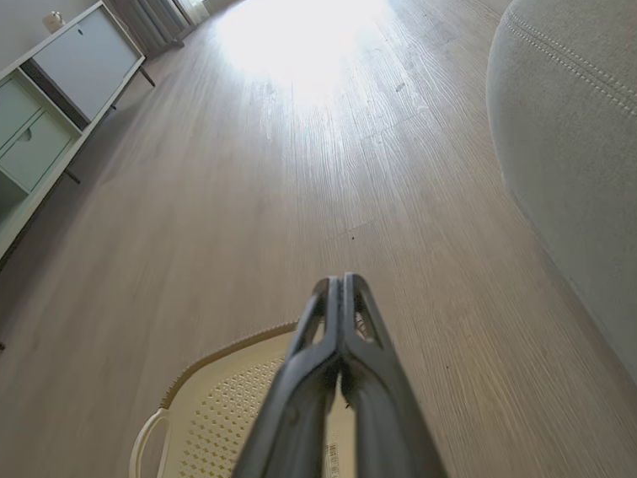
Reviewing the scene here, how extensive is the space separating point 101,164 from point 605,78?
199.3 centimetres

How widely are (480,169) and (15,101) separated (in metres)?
1.561

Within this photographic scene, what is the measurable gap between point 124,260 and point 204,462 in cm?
77.8

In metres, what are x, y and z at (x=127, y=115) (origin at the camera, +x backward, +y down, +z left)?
(-2.220, -0.666, 1.021)

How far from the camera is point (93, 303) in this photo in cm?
109.7

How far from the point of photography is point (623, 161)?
24.0 cm

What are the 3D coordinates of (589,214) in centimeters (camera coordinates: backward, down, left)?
(-29.9, -1.8, -20.4)

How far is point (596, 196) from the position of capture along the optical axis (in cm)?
28.0

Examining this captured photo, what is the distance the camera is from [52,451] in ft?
2.661

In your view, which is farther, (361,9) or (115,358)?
(361,9)

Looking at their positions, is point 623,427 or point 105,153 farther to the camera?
point 105,153

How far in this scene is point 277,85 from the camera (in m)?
1.487

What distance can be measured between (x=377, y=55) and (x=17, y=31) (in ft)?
5.695

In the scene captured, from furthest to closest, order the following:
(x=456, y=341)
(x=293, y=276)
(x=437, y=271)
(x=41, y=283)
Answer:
(x=41, y=283) > (x=293, y=276) > (x=437, y=271) > (x=456, y=341)

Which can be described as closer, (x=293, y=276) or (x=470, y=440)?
(x=470, y=440)

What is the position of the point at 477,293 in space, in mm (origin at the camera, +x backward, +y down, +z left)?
(-579, 77, -225)

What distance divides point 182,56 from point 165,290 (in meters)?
2.094

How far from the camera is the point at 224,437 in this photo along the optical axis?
550 millimetres

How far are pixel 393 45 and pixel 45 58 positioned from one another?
1333mm

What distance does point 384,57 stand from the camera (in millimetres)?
1214

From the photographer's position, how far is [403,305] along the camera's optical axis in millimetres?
627

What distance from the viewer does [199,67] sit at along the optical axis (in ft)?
7.089

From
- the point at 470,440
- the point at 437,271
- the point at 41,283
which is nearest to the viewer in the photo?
the point at 470,440
